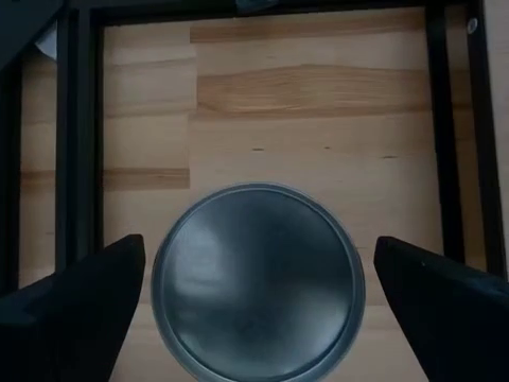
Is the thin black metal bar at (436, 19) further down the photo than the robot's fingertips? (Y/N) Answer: N
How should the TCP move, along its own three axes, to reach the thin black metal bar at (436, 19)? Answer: 0.113 metres to the right, 0.085 metres up, 0.136 metres forward
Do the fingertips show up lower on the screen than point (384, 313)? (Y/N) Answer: N
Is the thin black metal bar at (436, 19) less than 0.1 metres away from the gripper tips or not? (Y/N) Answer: N
